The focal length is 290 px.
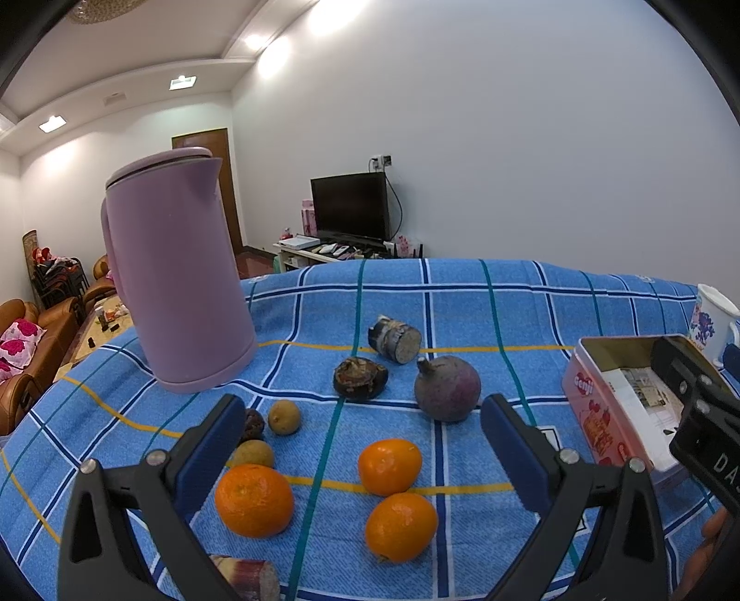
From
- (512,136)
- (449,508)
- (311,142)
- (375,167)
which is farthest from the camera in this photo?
(311,142)

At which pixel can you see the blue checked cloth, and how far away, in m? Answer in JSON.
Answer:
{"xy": [463, 301], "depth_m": 0.312}

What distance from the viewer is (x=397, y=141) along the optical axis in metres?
1.513

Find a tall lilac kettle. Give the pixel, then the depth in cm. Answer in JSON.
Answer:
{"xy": [178, 273], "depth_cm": 21.0}

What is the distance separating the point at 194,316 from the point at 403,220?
167.2cm

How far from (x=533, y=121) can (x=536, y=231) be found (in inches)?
21.62

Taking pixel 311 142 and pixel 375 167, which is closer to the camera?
pixel 375 167

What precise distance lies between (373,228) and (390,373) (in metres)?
1.632

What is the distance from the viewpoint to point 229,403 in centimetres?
9.4

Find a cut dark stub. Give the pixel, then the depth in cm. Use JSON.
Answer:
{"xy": [394, 339], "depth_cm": 26.1}

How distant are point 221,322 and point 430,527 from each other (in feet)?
0.805

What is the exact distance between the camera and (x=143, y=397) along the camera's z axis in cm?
23.0

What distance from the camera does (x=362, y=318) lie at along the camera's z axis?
321 millimetres

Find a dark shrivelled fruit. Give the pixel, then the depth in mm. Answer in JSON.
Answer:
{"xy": [360, 377], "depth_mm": 224}

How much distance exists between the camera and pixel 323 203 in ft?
6.709

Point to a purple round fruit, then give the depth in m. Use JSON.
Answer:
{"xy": [447, 389], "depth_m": 0.186}

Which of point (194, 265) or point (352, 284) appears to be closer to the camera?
point (194, 265)

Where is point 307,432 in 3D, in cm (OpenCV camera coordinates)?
(-4.2, 8.9, 20.1)

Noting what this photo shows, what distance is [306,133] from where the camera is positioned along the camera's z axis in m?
2.126

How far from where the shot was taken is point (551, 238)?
3.538 feet

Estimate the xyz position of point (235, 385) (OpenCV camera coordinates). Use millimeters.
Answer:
(-121, 66, 246)

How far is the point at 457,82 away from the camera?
3.465 feet
